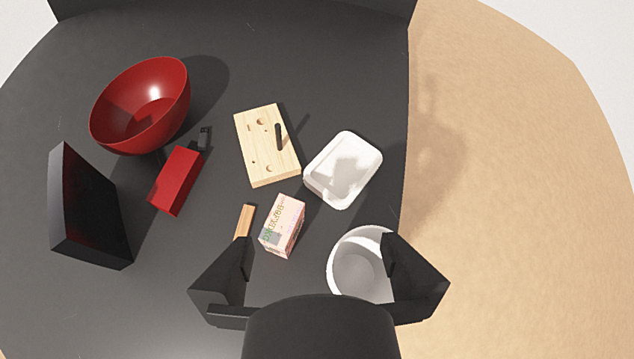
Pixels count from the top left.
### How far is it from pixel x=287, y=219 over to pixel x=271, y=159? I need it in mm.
107

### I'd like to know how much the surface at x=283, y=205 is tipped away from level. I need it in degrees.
0

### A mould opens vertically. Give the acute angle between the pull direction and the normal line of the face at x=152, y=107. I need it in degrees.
0

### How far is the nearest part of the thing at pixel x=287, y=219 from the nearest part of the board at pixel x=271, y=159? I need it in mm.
44

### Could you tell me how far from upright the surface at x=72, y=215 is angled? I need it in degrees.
0

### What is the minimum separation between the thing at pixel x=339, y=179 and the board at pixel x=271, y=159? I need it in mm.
5

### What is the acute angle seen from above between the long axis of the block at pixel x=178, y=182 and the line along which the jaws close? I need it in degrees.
71

